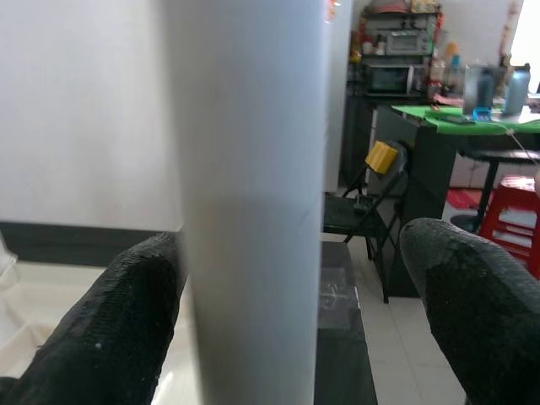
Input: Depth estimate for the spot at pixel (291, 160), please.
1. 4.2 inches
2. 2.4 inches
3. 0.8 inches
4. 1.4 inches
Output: 2.
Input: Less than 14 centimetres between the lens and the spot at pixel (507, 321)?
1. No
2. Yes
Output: 2.
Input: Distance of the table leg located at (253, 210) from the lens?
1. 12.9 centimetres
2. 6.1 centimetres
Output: 2.
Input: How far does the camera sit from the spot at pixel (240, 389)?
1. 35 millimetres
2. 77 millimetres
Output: 2.
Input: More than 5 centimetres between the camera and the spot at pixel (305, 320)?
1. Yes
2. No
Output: 1.
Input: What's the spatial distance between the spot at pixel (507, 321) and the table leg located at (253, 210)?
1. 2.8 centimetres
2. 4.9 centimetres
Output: 2.
